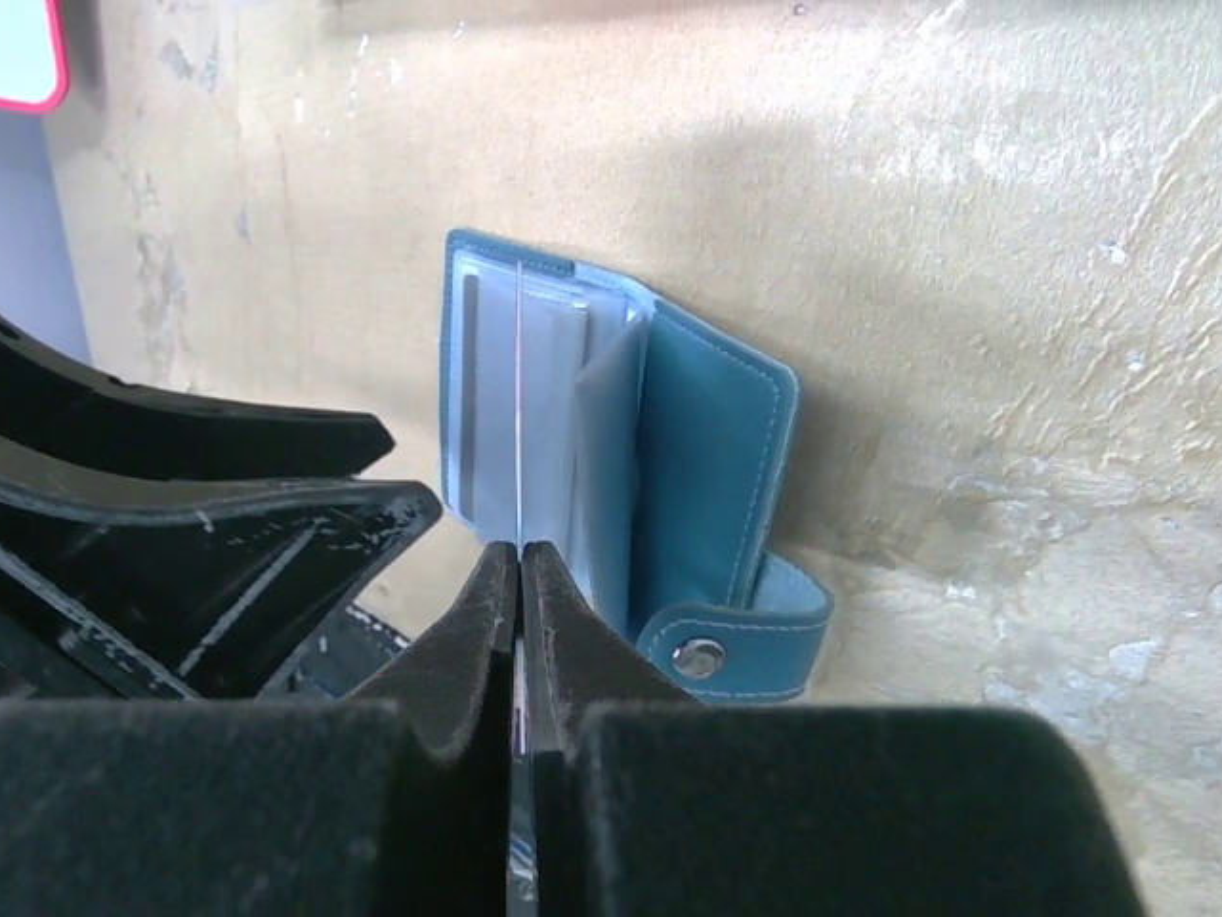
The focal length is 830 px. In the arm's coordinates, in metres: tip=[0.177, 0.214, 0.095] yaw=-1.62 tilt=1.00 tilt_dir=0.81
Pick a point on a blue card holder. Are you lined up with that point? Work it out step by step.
Blue card holder: pixel (657, 402)
Going straight down, the gripper lands at: (738, 481)
Error right in the image ≈ -0.034 m
Error up in the image ≈ 0.011 m
Image right, in the arm's axes = (cos(yaw), sin(yaw)) = (cos(-1.62), sin(-1.62)) = (-0.049, -0.999)
Image up, in the arm's axes = (-sin(yaw), cos(yaw)) = (0.999, -0.049)
Move = error right × image right + error up × image up = -0.034 × (-0.049, -0.999) + 0.011 × (0.999, -0.049) = (0.013, 0.033) m
New position = tip + move = (0.177, 0.214) + (0.013, 0.033) = (0.190, 0.247) m
Distance to move = √(0.013² + 0.033²) = 0.035 m
Lined up (within 0.02 m)? 0.035 ≥ 0.02, so no
